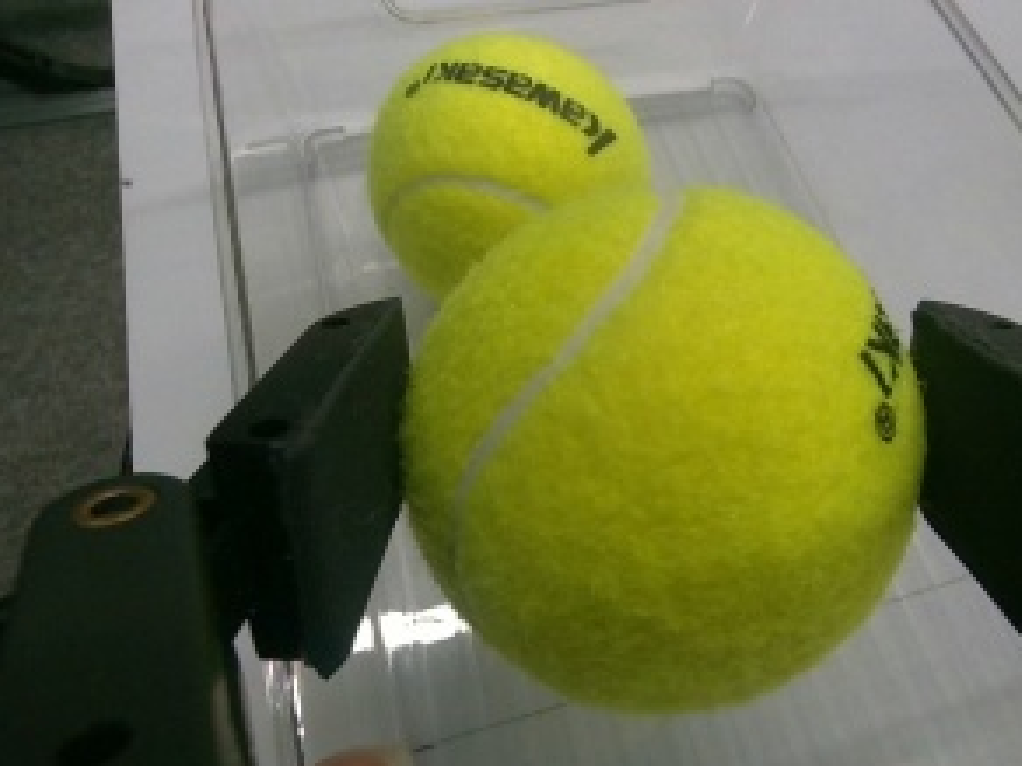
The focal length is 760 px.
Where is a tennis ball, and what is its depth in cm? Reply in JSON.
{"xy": [663, 417], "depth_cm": 8.2}
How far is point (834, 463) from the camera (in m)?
0.09
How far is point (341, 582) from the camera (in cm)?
8.4
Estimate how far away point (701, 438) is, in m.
0.08
